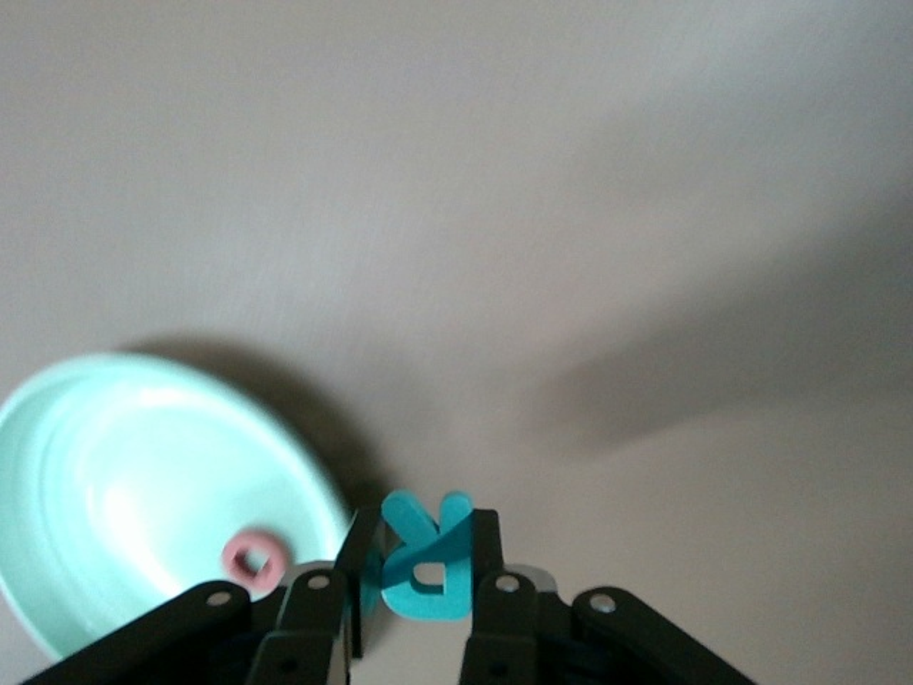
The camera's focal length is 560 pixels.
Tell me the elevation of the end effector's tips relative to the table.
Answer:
7.8 centimeters
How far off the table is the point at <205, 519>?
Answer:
0.0 centimeters
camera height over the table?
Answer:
21.7 centimeters
